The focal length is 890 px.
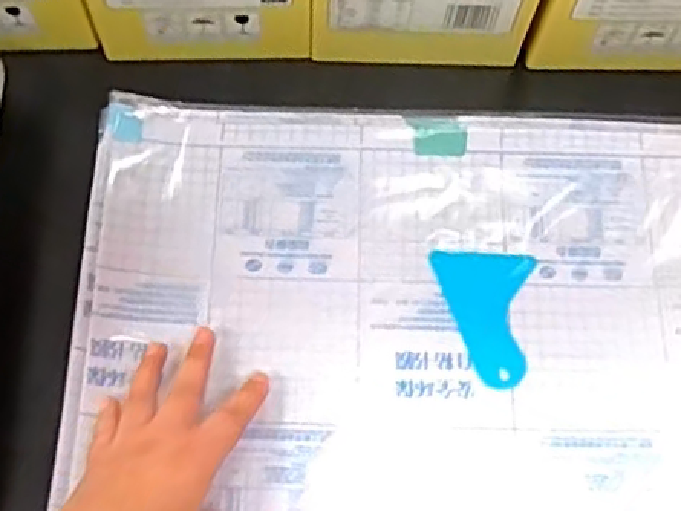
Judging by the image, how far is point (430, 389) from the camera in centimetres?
57.1

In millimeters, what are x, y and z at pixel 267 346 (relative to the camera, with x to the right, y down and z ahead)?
(-48, 60, 577)

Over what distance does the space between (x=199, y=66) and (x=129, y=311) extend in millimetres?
225

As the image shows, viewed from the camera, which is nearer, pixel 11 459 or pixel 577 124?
pixel 11 459

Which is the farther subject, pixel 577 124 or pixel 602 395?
pixel 577 124

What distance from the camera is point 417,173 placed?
0.617 meters

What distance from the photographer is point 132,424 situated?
1.688 feet

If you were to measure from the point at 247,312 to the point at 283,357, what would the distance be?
0.039 meters

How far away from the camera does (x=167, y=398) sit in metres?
0.528

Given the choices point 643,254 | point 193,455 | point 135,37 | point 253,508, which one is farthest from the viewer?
point 135,37

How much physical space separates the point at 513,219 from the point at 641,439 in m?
0.165

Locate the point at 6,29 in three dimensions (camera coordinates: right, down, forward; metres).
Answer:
(-0.245, -0.165, 0.646)

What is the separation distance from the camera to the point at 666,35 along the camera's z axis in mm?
647

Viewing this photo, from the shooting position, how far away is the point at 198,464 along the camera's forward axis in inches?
18.65

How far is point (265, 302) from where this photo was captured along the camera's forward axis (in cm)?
58.7

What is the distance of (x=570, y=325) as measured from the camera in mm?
588

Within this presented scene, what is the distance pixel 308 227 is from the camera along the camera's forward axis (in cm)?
60.5

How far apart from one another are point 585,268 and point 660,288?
4.9 cm

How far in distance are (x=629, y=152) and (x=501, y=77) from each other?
12.5cm

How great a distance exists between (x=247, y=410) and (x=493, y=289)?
18.6 centimetres

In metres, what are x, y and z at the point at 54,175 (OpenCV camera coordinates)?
(-0.217, -0.061, 0.667)

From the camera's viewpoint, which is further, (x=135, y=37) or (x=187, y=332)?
(x=135, y=37)

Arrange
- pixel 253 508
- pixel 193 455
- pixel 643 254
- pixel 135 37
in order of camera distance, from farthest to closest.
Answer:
1. pixel 135 37
2. pixel 643 254
3. pixel 253 508
4. pixel 193 455
